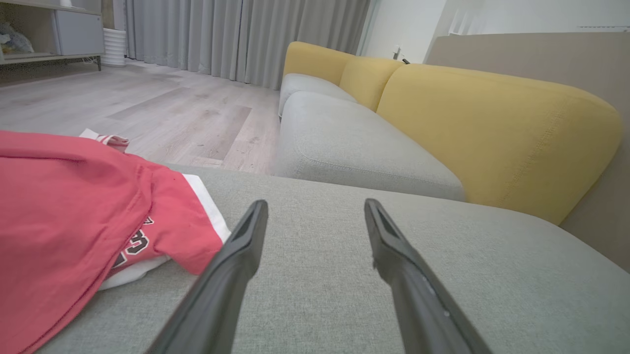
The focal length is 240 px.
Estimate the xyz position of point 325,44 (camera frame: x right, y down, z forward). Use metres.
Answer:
(0.127, -1.952, 3.234)

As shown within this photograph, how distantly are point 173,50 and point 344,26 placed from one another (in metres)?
2.252

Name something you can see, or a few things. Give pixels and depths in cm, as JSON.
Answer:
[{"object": "garment", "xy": [74, 221], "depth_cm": 17.1}]

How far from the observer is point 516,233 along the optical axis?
42.4 centimetres

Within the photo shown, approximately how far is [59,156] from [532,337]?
1.556 feet

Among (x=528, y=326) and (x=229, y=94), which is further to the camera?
(x=229, y=94)

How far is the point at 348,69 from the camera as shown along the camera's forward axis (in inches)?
95.72

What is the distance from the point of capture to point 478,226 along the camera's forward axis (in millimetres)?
405

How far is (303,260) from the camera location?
24.6cm

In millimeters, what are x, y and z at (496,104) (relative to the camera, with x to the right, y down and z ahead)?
(568, -262, 739)

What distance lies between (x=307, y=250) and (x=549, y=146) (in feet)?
2.391

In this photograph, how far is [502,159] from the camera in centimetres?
68.7

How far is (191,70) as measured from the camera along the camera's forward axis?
10.404ft

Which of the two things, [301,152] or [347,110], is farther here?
[347,110]

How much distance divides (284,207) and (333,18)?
11.743ft

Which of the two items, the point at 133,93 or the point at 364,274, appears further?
the point at 133,93

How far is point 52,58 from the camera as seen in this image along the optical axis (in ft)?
5.427

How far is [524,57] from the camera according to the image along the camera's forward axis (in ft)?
3.232
